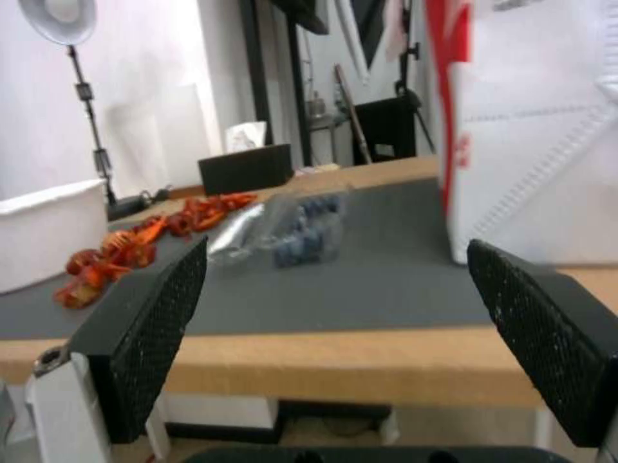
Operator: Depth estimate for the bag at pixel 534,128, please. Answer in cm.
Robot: approximately 22.8 cm
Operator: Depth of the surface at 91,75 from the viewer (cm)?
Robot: approximately 93.9 cm
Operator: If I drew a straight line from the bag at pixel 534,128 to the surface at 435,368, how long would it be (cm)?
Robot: approximately 15.5 cm
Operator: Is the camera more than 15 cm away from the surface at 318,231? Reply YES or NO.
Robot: YES
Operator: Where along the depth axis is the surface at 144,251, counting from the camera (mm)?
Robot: approximately 448 mm
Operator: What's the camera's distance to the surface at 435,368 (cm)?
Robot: approximately 18.7 cm
